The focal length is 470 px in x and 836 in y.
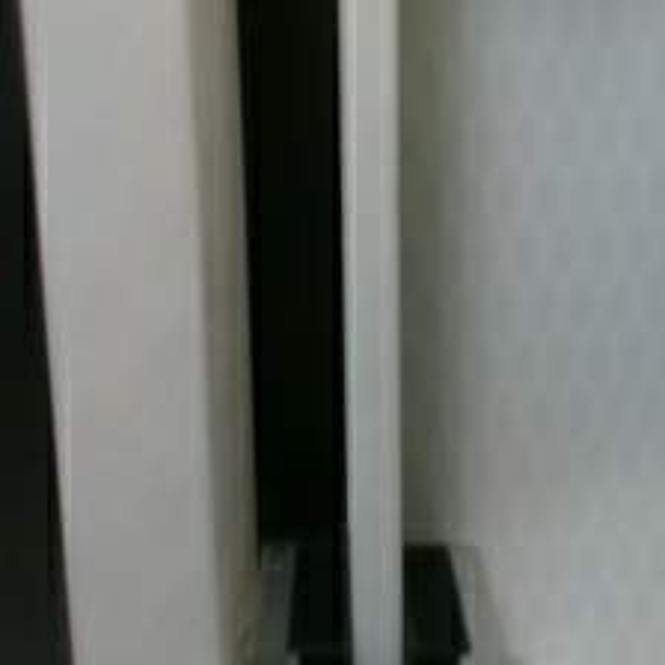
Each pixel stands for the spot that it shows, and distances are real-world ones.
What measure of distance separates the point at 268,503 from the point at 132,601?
2.2cm

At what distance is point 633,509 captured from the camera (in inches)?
3.53

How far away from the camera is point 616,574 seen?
0.091m

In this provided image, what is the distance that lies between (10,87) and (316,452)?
0.219 feet

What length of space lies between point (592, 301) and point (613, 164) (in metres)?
0.014

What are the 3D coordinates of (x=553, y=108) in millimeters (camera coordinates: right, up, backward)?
(38, 22, -83)

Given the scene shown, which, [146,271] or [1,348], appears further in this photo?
[1,348]

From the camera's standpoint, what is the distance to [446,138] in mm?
84

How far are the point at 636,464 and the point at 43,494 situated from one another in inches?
4.51

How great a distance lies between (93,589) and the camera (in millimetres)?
63

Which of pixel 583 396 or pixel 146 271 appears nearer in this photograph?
pixel 146 271

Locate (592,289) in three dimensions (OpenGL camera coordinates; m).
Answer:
(0.046, 0.004, -0.086)

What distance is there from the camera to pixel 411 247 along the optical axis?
0.085 m

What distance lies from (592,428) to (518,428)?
0.014 metres

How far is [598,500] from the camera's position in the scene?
0.090 meters

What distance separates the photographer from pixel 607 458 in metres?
0.089

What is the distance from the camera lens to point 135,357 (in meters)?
0.061

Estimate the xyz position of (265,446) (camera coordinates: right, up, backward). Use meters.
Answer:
(-0.012, -0.011, -0.078)

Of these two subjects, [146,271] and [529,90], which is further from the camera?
[529,90]

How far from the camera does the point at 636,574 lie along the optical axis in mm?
91
